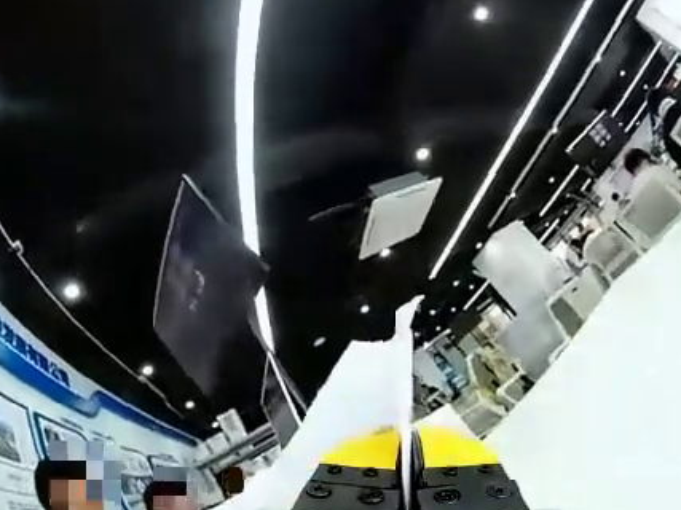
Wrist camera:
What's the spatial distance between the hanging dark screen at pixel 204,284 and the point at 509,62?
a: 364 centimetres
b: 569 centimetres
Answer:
a: 364 centimetres
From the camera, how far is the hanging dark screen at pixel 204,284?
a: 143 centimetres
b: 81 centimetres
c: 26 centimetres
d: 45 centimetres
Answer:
b: 81 centimetres
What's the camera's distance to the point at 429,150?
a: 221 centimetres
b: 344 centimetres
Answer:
b: 344 centimetres
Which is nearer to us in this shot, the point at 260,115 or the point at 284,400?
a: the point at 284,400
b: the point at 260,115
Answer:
a: the point at 284,400
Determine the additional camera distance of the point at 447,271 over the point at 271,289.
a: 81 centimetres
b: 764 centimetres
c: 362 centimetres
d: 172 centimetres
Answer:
d: 172 centimetres
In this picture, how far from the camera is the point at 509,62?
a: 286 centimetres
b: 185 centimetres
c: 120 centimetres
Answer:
a: 286 centimetres
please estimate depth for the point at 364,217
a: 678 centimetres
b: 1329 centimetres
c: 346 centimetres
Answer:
c: 346 centimetres
